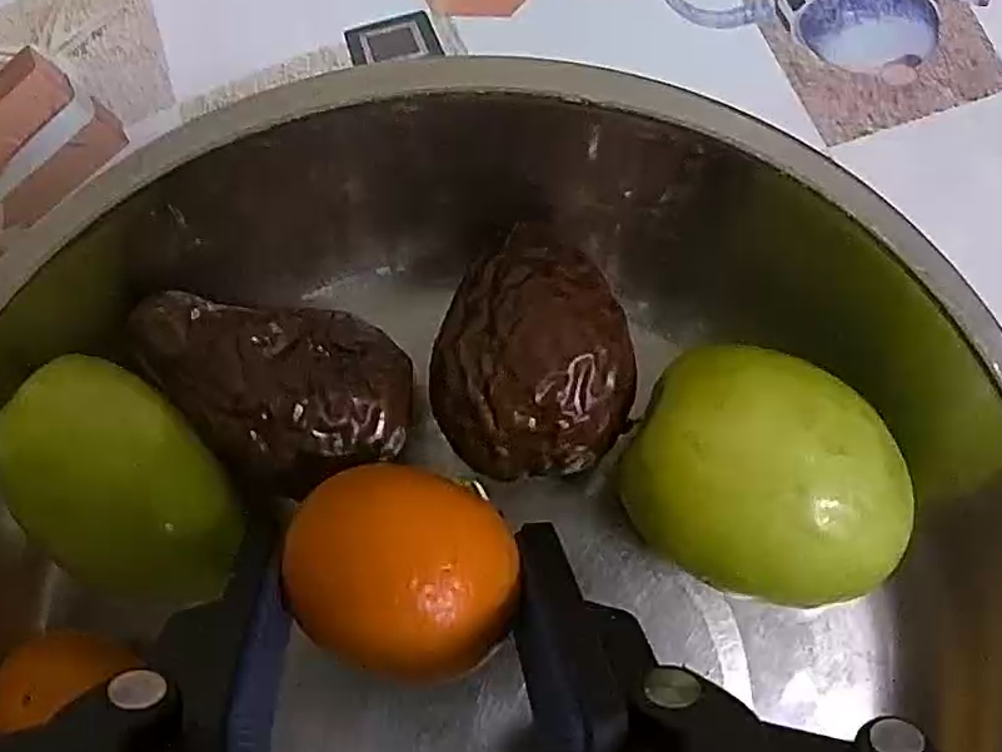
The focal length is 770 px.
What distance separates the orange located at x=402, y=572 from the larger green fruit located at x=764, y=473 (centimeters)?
5.2
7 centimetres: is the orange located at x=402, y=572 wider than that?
No.
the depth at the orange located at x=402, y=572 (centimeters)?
9.8
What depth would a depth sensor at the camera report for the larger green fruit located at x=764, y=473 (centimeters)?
9.7
